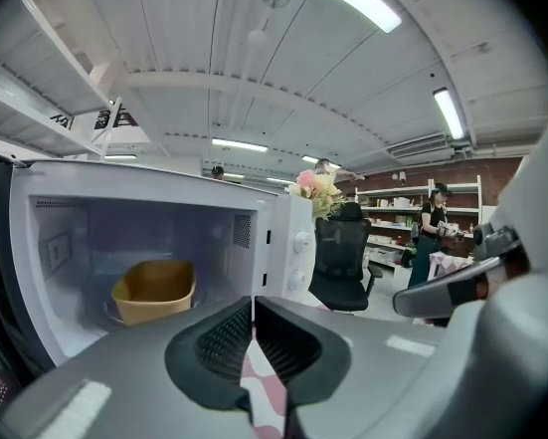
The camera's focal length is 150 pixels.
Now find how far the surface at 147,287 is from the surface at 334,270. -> They're about 141.6 centimeters apart.
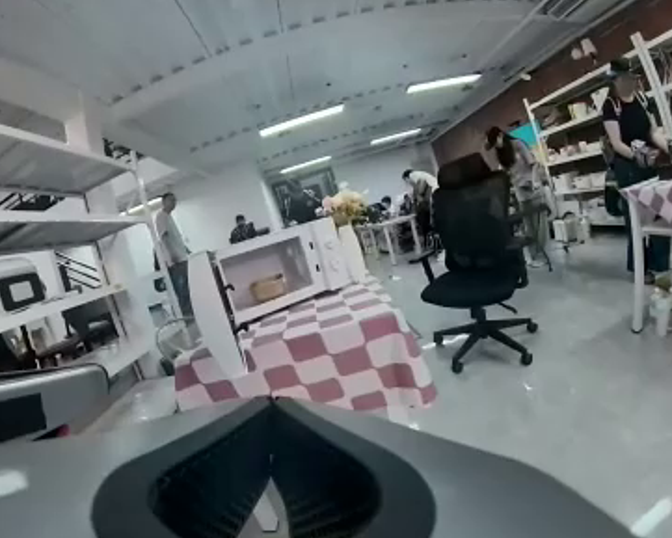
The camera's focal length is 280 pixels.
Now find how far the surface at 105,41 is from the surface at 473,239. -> They're about 304.9 centimeters apart.
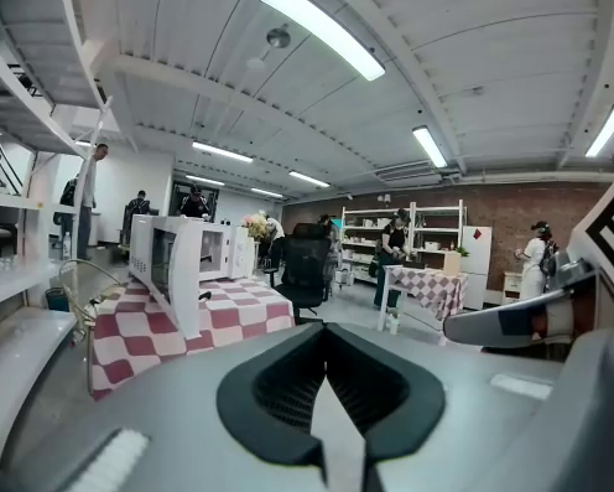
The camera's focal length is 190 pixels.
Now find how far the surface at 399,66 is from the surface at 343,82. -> They're about 77.1 centimeters apart.
